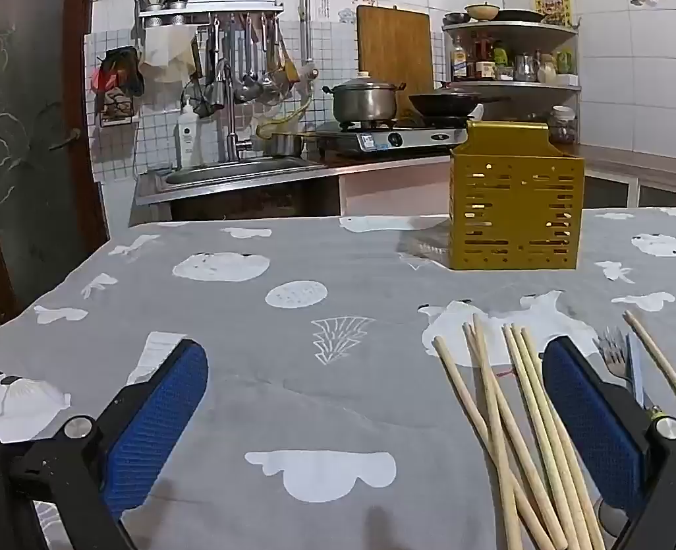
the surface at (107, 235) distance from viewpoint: 1464 millimetres
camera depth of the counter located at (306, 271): 460 millimetres
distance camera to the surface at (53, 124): 1225 millimetres
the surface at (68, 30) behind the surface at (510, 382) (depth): 849 millimetres
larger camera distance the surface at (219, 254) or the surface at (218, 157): the surface at (218, 157)
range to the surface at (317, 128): 1683 millimetres
